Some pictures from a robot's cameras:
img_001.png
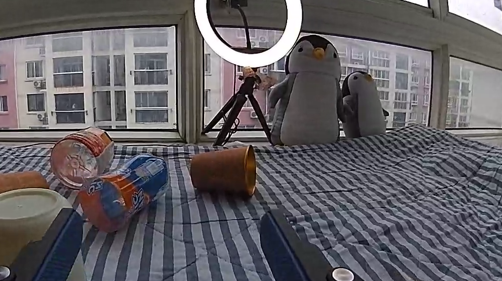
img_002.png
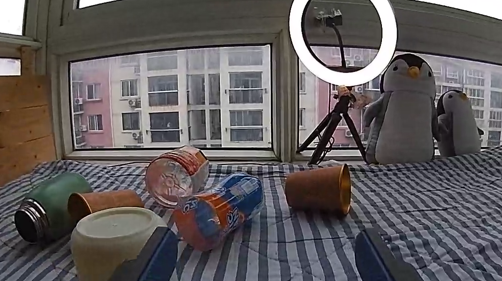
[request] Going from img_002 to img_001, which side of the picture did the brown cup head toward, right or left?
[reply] Left.
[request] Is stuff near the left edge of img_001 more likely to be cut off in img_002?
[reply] No.
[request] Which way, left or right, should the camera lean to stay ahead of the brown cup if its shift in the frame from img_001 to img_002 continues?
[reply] Right.
